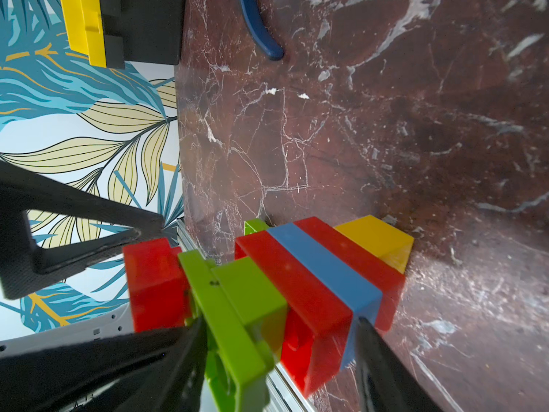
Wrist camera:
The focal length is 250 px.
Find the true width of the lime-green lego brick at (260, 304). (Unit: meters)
0.018 metres

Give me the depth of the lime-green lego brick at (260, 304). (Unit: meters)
0.092 metres

